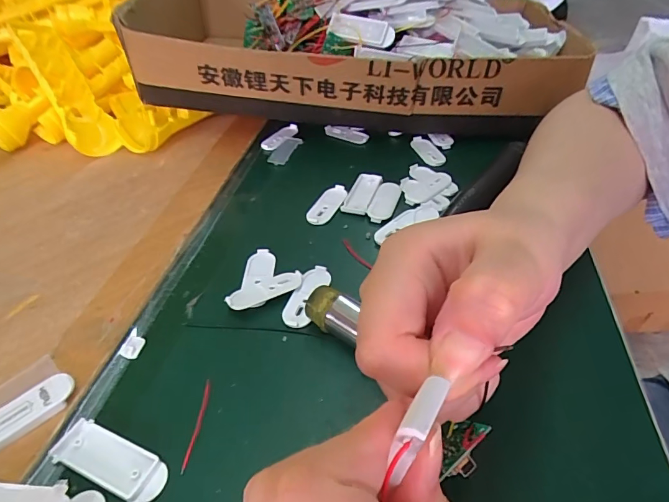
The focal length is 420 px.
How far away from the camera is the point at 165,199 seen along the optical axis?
35.2 cm

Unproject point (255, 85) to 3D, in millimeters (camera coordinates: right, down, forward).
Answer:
(-70, -147, 371)

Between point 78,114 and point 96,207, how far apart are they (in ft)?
0.436

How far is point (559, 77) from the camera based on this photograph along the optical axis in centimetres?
34.5

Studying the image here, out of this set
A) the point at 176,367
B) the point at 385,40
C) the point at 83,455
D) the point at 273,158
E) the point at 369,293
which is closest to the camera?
the point at 369,293

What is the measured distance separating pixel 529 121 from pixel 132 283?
1.146 feet

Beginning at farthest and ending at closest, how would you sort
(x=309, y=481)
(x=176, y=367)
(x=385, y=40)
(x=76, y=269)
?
1. (x=385, y=40)
2. (x=76, y=269)
3. (x=176, y=367)
4. (x=309, y=481)

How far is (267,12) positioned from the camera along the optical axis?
0.389 meters

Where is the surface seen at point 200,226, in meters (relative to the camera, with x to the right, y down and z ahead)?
(-0.104, -0.019, 0.324)

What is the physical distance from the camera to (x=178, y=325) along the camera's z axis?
25.7cm

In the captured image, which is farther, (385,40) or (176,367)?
(385,40)

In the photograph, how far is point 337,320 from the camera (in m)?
0.231

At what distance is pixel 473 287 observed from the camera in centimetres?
10.9

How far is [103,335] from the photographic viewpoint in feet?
0.817

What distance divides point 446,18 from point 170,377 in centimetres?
35.9

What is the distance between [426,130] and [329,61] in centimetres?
11.1

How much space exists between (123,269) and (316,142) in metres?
0.222

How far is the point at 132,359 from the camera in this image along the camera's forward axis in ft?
0.786

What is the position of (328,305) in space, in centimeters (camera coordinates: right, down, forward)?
(-0.3, 3.1, 23.4)

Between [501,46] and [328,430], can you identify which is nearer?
[328,430]

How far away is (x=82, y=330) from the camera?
0.827ft

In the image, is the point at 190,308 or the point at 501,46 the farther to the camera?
the point at 501,46

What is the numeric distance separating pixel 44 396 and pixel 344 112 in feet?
1.010
